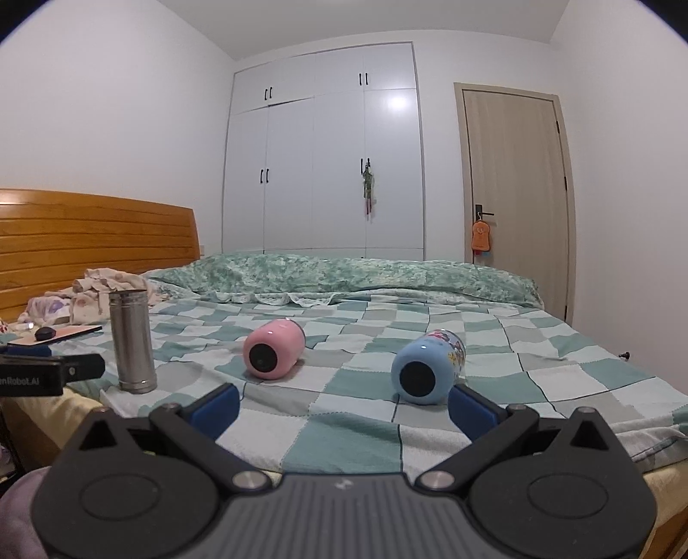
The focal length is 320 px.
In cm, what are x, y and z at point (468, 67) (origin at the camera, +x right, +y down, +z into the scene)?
(100.0, -198.0, 189.1)

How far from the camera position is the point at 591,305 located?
5.710 ft

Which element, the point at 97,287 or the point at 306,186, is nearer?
the point at 97,287

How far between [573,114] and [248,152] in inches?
106.90

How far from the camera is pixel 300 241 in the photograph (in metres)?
2.438

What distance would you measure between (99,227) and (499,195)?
258.7 cm

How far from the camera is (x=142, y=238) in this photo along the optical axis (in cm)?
164.9

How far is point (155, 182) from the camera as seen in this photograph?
70.11 inches

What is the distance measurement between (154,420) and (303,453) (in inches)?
8.38

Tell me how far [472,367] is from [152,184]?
218.4 centimetres

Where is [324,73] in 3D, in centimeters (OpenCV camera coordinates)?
(-17.0, -202.5, 217.8)

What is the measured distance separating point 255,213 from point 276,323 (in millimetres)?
2249

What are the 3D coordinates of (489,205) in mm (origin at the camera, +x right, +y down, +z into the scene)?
(1047, -761, 2057)

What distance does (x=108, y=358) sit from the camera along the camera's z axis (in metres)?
0.469

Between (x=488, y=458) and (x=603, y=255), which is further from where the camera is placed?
(x=603, y=255)

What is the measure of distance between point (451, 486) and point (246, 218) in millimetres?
2741

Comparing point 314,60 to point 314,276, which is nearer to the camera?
point 314,276

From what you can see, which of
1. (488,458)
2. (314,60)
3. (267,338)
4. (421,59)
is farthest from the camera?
(314,60)

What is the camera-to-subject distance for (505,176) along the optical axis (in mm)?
1991

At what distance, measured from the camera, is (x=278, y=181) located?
241.6 centimetres

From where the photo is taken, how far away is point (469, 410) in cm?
10.9

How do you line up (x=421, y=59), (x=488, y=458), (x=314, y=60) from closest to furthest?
(x=488, y=458), (x=421, y=59), (x=314, y=60)

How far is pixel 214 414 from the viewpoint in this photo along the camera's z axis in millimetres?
106
